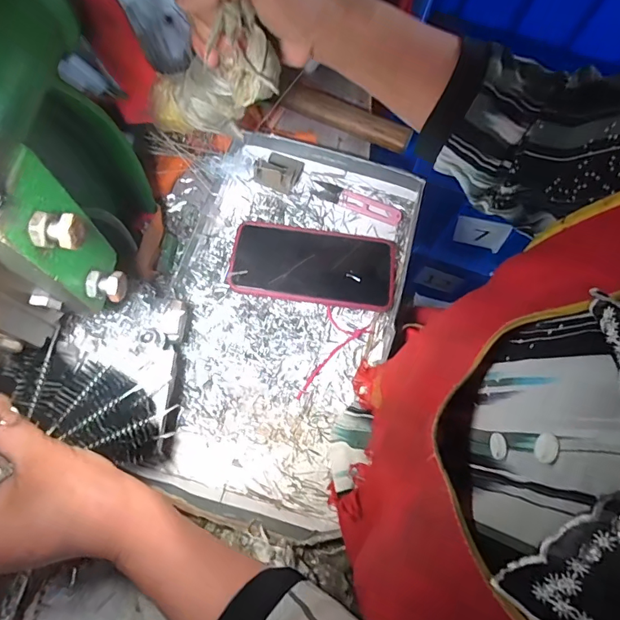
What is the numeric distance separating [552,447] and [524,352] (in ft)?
0.16

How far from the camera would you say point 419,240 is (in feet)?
3.04

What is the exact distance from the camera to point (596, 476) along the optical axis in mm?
159

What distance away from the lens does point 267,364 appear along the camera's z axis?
404 mm

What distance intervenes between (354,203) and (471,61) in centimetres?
20.4

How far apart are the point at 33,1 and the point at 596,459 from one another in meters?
0.33

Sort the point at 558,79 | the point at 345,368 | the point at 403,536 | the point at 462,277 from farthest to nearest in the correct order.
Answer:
1. the point at 462,277
2. the point at 345,368
3. the point at 558,79
4. the point at 403,536

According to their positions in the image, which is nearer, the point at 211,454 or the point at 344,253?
the point at 211,454

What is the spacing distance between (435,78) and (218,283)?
0.25m

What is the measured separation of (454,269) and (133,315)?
828mm

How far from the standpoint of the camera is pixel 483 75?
0.28 metres

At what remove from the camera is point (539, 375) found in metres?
0.20

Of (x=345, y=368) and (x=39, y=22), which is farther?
(x=345, y=368)

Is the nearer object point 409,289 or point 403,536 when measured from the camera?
point 403,536

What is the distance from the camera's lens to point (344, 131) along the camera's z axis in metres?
0.49

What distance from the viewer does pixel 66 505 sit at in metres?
0.24

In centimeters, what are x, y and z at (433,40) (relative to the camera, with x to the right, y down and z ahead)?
(7.9, -17.2, 26.9)

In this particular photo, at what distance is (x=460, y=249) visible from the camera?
919mm

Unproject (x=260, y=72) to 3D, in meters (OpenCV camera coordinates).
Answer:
(-0.030, -0.146, 0.260)

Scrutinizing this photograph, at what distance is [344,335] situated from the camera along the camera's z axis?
1.391ft

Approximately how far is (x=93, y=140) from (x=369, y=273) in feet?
0.86

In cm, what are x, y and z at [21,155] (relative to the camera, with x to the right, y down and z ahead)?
(-11.0, -5.9, 16.3)

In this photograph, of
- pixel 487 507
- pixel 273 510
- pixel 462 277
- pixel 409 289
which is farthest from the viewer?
pixel 409 289
